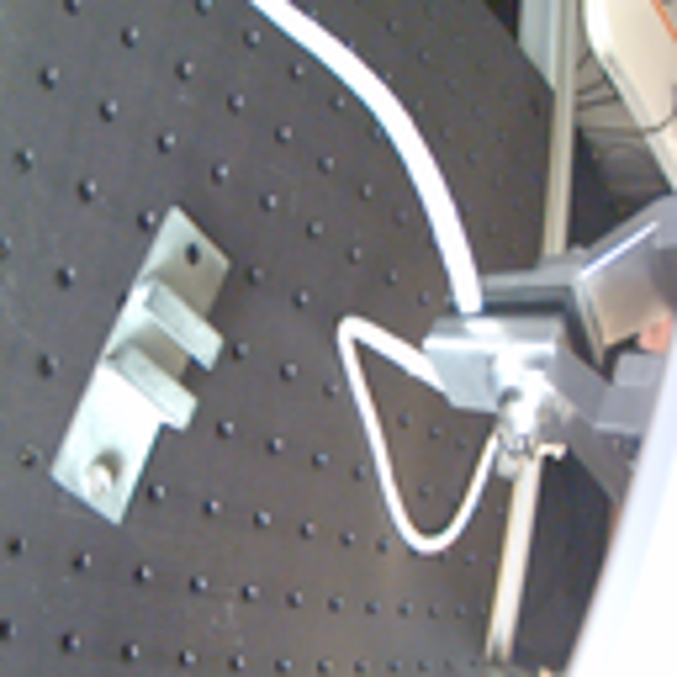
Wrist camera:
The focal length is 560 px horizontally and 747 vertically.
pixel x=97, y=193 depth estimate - 18.9 cm
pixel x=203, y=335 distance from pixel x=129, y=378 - 2.9 cm
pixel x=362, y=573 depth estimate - 26.9 cm
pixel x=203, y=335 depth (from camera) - 18.7 cm
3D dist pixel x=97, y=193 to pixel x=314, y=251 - 9.9 cm
